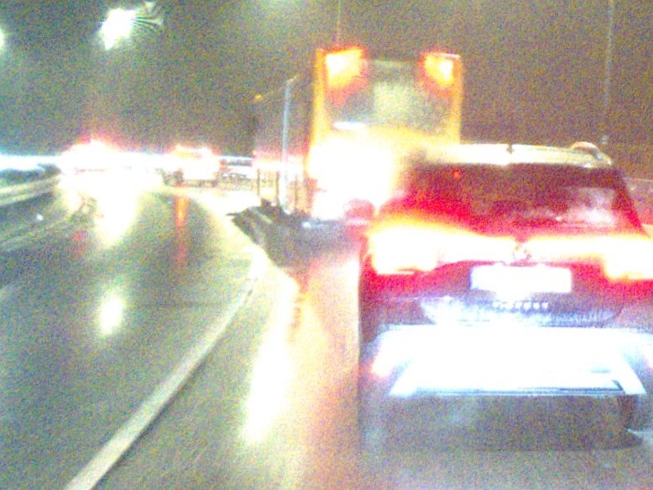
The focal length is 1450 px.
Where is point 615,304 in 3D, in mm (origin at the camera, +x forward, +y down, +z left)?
(6992, 281, -1407)

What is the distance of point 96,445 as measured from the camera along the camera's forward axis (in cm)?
766

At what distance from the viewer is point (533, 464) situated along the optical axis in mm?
6922

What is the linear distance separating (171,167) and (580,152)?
5114cm

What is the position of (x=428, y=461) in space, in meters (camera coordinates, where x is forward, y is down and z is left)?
(7.08, 1.00, -0.50)

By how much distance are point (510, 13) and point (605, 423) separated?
199cm

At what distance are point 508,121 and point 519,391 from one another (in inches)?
49.4

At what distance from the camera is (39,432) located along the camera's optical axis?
8.12m

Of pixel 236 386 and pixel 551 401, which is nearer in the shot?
pixel 551 401

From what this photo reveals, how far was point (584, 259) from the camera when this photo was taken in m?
7.00

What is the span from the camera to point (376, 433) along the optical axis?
7.01 m

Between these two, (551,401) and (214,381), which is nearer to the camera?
(551,401)

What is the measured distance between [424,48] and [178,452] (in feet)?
53.4

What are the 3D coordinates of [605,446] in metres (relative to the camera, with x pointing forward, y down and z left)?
(7.25, 0.97, -1.40)

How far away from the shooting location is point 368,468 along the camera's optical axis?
6882mm

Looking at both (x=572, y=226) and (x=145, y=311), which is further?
(x=145, y=311)

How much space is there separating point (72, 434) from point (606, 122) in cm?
325

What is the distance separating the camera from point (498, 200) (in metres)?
7.03

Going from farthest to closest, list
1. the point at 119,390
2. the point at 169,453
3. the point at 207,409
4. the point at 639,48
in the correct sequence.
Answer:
the point at 119,390
the point at 207,409
the point at 169,453
the point at 639,48

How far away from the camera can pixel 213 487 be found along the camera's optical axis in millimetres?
6739

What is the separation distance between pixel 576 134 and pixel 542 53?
0.46 metres

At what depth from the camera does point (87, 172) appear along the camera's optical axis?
247 feet

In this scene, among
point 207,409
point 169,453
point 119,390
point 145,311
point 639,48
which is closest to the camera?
point 639,48
